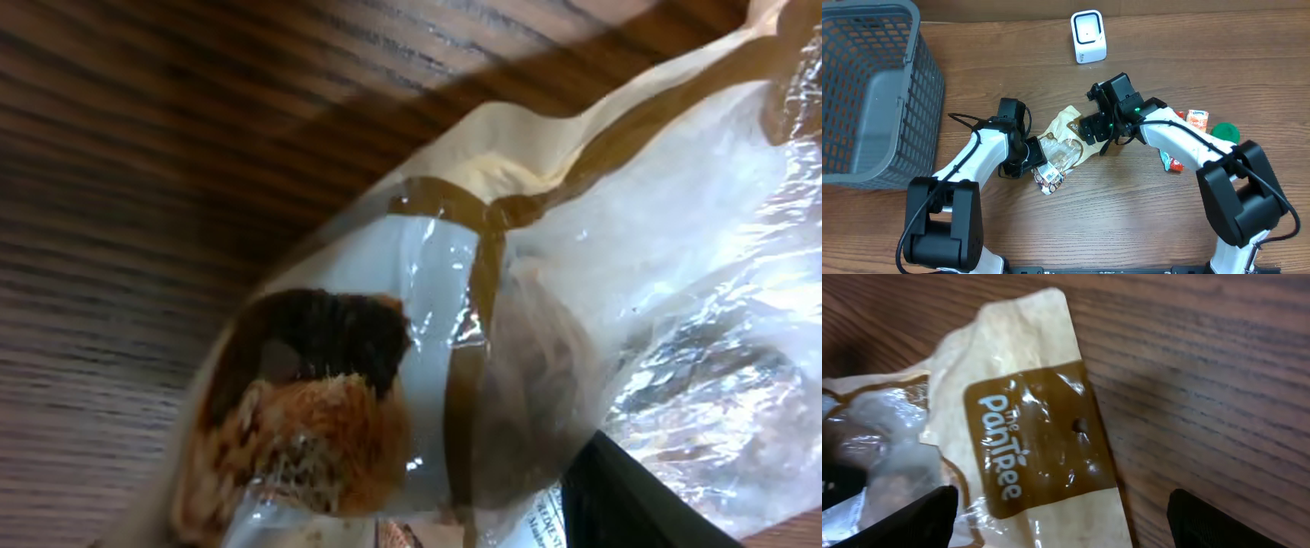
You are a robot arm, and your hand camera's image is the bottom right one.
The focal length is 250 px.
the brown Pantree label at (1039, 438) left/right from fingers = 0.5 inches to the left
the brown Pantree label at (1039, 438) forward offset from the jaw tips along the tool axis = 1.6 inches
